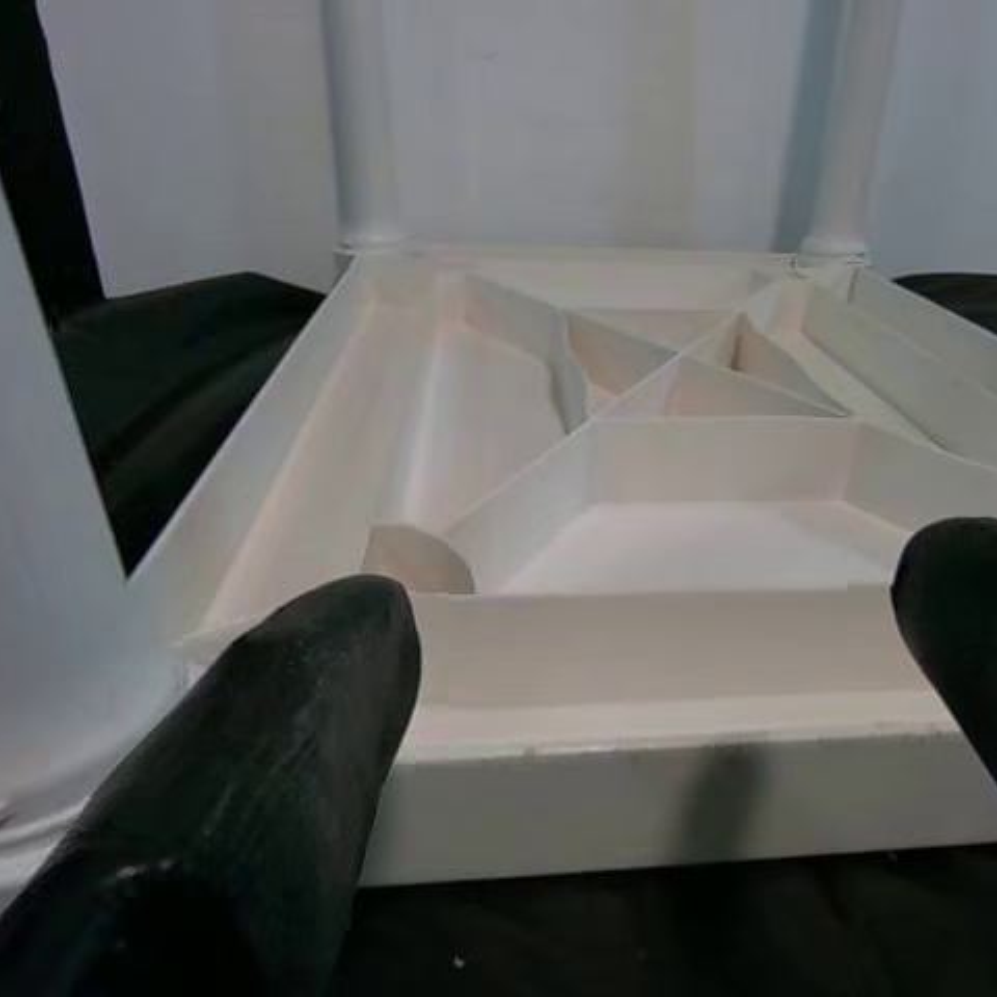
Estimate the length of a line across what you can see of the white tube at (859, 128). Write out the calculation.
Actual span ≈ 3.6 cm
Edges: (827, 124), (880, 132)
Apparent span = √((880 − 827)² + (132 − 124)²) = 54 px
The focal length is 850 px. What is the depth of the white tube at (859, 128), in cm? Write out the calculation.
Depth = focal length × actual span ÷ apparent span = 850 × 3.6 ÷ 54 = 56.7 cm
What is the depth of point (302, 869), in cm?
6.7
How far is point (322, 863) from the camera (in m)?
0.070
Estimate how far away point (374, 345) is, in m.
0.460
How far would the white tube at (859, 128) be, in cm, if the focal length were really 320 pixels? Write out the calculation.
Depth = focal length × actual span ÷ apparent span = 320 × 3.6 ÷ 54 = 21.3 cm
